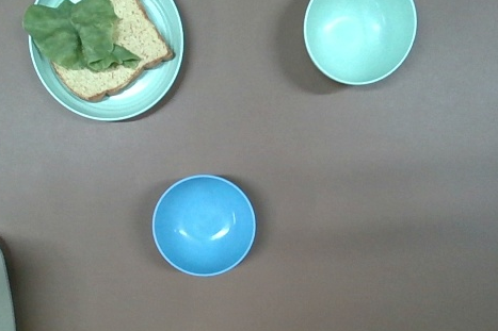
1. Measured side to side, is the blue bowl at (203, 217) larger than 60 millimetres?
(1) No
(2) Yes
2
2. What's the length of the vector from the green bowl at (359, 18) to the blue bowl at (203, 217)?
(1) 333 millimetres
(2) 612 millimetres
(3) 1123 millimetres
1
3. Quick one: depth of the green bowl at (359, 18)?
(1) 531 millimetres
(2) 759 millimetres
1
